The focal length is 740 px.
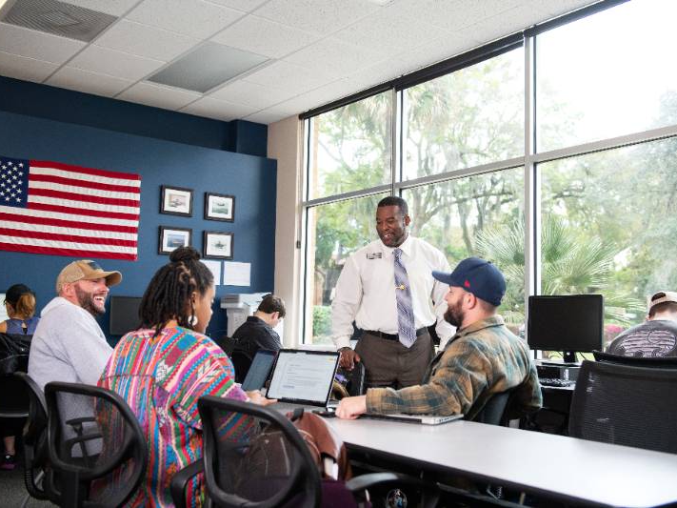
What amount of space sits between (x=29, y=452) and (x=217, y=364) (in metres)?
1.20

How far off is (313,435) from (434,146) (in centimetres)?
454

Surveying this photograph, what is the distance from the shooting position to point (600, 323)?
4429 mm

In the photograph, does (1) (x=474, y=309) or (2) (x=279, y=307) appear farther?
(2) (x=279, y=307)

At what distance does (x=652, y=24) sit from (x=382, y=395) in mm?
3415

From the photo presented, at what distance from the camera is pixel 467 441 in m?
2.00

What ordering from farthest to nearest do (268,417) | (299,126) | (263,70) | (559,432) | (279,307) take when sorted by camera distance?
(299,126)
(263,70)
(279,307)
(559,432)
(268,417)

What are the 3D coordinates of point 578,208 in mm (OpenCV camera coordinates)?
(1609, -306, 4968)

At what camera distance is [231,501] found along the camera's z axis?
5.55ft

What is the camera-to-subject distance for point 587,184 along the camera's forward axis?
493 centimetres

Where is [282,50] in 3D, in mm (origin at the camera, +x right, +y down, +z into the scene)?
(-430, -1560, 5681)

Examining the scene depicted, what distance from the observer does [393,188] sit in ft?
20.9

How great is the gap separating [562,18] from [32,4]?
356cm

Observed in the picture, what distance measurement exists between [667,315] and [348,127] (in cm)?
383

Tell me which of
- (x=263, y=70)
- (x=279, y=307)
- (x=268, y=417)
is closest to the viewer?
(x=268, y=417)

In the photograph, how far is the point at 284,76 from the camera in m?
6.33

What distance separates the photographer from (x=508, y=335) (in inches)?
97.6

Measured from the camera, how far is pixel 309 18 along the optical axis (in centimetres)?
507

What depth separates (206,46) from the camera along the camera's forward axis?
567 centimetres

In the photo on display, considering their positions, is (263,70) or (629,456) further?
(263,70)

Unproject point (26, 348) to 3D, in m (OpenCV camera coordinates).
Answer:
(-2.01, 0.61, 4.77)

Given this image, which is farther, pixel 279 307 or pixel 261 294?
pixel 261 294

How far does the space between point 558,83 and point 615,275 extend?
1.39 meters
